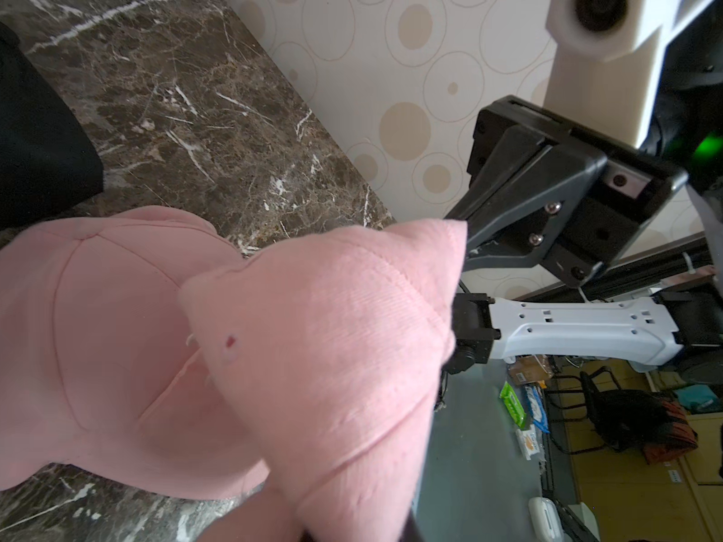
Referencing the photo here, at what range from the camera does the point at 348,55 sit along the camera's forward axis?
0.57 metres

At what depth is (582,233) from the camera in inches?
6.68

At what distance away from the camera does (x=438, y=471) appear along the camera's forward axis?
444 millimetres

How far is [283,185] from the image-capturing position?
44.2 cm

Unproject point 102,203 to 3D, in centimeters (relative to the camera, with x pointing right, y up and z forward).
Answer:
(-23.5, 5.8, 27.2)

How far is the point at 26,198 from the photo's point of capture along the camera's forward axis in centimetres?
21.2

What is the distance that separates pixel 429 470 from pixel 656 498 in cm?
300.7

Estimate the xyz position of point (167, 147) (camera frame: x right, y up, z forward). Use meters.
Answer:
(-0.217, 0.130, 0.337)

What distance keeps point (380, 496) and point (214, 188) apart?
373 millimetres

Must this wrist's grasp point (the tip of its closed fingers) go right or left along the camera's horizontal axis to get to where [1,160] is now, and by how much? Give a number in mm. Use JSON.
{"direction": "left", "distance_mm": 230}

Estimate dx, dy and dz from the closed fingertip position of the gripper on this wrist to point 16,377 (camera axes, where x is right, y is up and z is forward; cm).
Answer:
(-17.1, 0.0, 5.4)

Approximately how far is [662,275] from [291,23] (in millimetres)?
810

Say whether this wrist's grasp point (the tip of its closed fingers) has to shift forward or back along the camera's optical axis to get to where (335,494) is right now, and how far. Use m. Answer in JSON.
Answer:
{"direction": "back", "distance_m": 0.035}

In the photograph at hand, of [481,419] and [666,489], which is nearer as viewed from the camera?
[481,419]

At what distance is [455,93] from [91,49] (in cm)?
51.7

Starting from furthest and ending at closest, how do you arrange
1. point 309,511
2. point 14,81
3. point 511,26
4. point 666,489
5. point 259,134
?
point 666,489 > point 511,26 > point 259,134 > point 14,81 > point 309,511

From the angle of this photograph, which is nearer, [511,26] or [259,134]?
[259,134]

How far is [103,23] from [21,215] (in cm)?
25.6

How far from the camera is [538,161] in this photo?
152 mm

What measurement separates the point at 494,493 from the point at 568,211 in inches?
21.21

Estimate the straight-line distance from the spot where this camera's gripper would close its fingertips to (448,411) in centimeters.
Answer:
47.5

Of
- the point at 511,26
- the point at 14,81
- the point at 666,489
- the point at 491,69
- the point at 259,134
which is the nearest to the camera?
the point at 14,81

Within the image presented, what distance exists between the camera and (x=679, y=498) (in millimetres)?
2160

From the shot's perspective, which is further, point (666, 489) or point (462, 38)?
point (666, 489)

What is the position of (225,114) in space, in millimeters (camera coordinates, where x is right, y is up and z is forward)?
(-188, 201, 416)

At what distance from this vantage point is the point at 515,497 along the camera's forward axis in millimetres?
563

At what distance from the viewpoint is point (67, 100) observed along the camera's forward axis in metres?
0.28
